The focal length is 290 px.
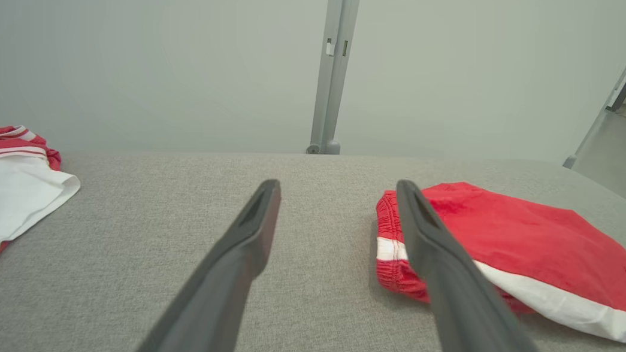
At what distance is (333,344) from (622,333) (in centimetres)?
24.8

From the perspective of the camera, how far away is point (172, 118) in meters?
0.68

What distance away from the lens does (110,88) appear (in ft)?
2.04

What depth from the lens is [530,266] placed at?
219 millimetres

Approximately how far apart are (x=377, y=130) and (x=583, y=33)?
2.191 feet

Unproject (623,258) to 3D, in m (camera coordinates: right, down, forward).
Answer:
(0.330, 0.089, 0.279)

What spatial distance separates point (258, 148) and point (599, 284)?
0.68 meters

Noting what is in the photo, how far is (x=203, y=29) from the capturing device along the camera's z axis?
599mm

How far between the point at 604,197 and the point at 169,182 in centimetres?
68.5

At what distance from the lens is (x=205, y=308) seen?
63 millimetres

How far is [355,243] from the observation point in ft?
0.94

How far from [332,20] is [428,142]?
45.9cm

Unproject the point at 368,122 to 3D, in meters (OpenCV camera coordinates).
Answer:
(0.156, -0.150, 0.799)

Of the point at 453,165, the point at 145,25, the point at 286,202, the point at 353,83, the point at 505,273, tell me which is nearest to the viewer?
the point at 505,273

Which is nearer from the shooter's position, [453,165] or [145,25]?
[453,165]

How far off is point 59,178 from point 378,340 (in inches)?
13.08

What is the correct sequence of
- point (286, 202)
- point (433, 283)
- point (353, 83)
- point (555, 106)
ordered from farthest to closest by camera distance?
point (555, 106) > point (353, 83) > point (286, 202) > point (433, 283)

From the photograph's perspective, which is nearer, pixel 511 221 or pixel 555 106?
pixel 511 221

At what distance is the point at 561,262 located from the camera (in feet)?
0.74

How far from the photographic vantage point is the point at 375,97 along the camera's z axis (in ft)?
2.51

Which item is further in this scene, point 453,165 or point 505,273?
point 453,165

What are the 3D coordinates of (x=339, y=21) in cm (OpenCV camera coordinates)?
(6.3, -35.1, 64.9)

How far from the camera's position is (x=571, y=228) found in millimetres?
279
